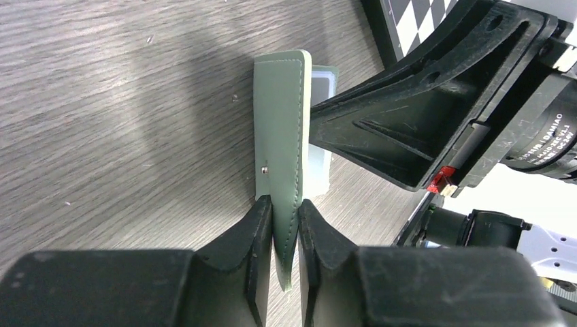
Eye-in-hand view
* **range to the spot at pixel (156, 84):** 136 millimetres
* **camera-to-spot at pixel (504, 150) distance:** 148 millimetres
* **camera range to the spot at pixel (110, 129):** 126 millimetres
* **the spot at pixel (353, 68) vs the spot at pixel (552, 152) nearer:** the spot at pixel (552, 152)
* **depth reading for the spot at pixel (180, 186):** 158 millimetres
